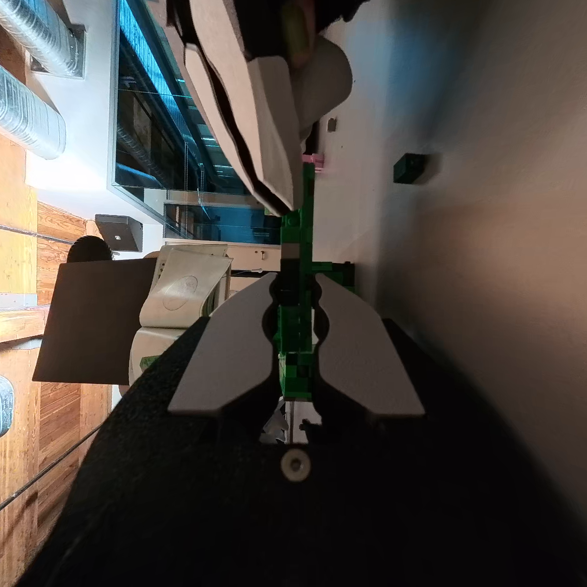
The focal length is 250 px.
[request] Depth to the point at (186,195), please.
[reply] 384.5 cm
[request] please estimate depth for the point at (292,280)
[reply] 12.5 cm
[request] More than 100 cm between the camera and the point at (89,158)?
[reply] Yes
